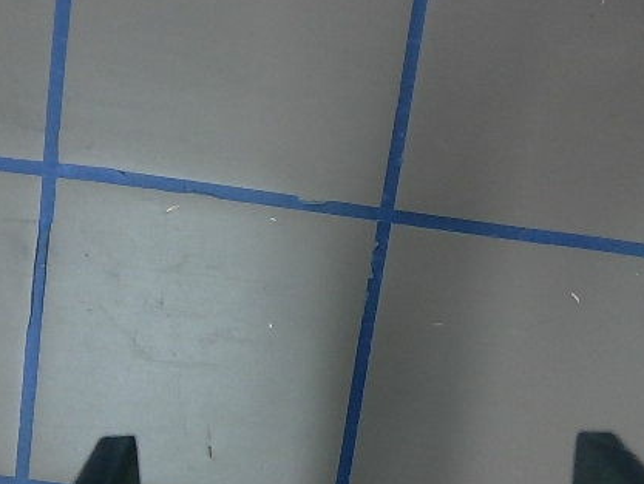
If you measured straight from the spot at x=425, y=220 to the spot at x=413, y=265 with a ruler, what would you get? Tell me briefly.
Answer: The real-world distance between the spot at x=425, y=220 and the spot at x=413, y=265 is approximately 3.4 centimetres.
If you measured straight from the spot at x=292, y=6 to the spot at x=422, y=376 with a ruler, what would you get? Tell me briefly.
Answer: The real-world distance between the spot at x=292, y=6 and the spot at x=422, y=376 is approximately 28.0 centimetres.
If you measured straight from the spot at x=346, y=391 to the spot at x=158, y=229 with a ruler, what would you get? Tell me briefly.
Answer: The real-world distance between the spot at x=346, y=391 and the spot at x=158, y=229 is approximately 18.3 centimetres.
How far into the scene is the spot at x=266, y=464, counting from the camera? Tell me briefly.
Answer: The range from the camera to the spot at x=266, y=464 is 53.9 centimetres.
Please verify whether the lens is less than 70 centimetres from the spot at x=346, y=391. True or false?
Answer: True
